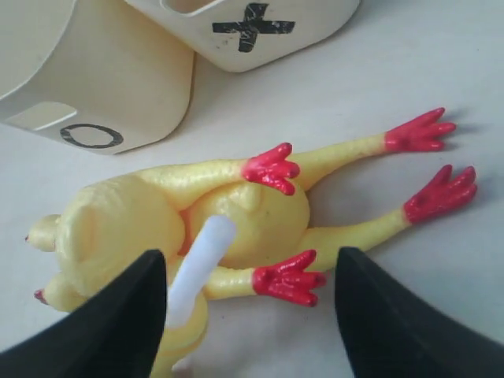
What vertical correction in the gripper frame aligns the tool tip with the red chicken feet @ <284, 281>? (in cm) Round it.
Go 4 centimeters down.
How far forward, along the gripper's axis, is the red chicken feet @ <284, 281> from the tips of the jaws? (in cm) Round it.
About 6 centimeters, forward only.
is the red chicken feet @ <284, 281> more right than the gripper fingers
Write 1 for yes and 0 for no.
1
